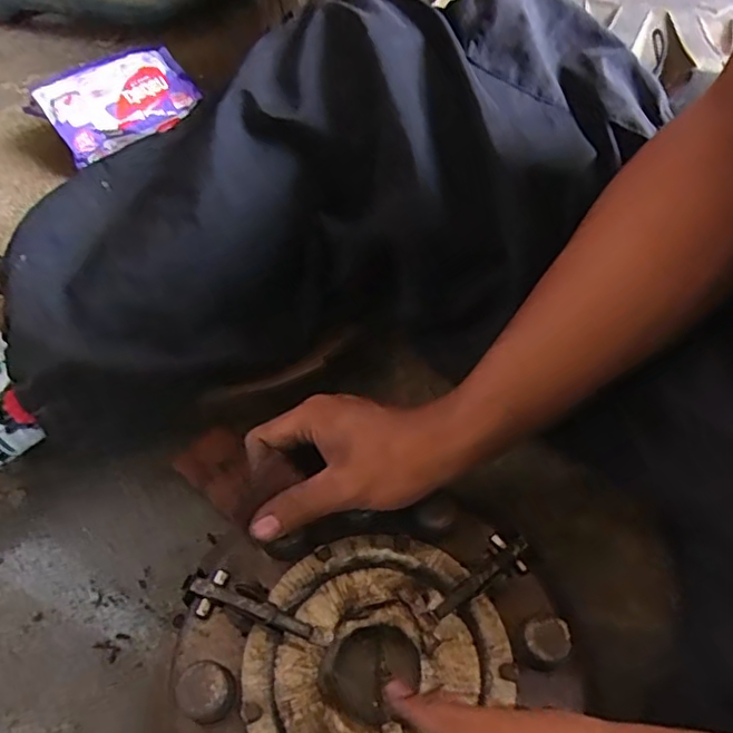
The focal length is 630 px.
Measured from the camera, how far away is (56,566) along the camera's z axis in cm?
42.9

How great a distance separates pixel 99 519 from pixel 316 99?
32.6 cm

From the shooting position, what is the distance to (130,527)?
441mm

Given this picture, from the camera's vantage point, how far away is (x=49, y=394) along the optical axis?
403mm

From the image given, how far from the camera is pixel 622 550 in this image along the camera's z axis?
0.447 meters

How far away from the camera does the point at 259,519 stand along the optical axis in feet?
1.202

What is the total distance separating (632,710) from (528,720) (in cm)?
8.5

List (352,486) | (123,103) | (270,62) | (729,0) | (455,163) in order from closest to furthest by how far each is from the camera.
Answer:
(352,486), (455,163), (270,62), (729,0), (123,103)

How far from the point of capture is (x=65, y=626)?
40.8 cm

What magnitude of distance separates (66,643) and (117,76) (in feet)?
1.741

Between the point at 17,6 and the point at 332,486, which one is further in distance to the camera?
the point at 17,6

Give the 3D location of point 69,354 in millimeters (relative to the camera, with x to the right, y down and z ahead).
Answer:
(-184, -7, 393)

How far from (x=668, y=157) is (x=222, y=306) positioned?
0.295m

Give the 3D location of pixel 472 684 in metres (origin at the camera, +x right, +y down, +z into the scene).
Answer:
(0.062, 0.186, 0.370)

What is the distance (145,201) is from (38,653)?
301mm

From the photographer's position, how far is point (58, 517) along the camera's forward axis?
445mm

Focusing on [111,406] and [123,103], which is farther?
[123,103]

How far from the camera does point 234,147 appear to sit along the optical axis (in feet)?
1.405

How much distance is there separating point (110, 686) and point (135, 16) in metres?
0.708

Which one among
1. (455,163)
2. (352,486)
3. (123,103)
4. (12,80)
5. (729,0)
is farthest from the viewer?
(12,80)

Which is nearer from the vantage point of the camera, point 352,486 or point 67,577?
point 352,486

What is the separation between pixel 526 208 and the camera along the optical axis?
1.312ft

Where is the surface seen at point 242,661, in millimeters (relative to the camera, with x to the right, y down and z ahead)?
(-71, 168, 361)
